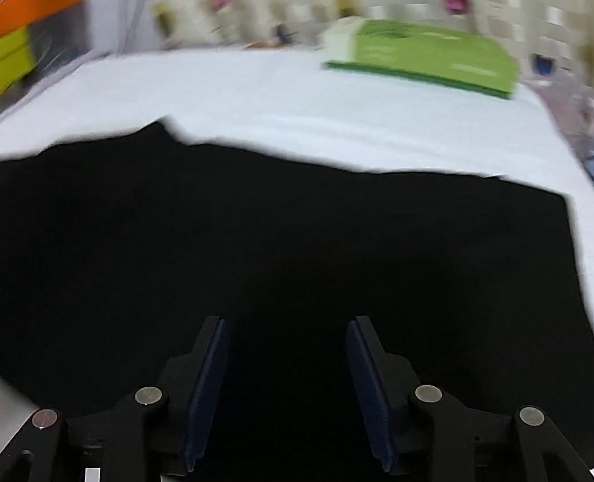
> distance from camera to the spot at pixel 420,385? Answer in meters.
~0.081 meters
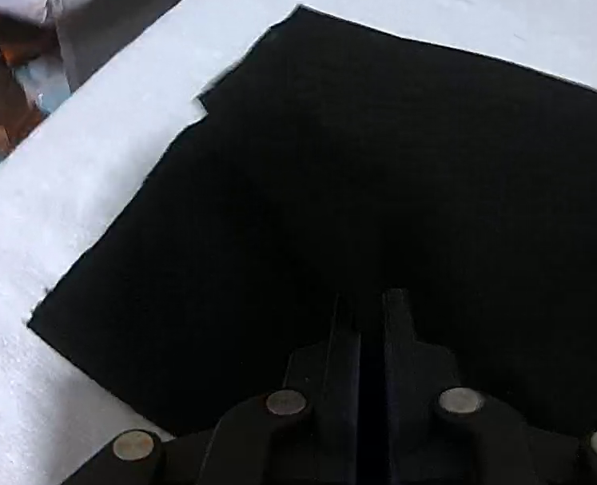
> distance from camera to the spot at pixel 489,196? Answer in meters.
~0.155 meters
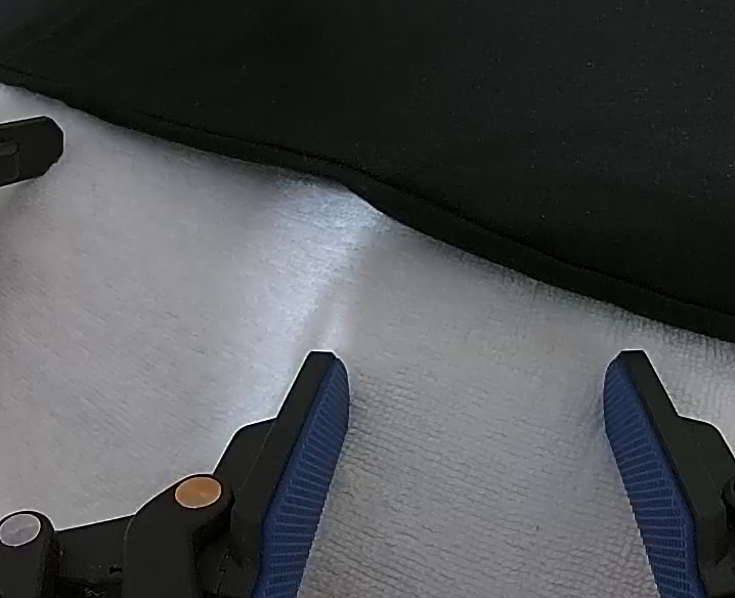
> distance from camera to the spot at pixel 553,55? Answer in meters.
~0.167 meters
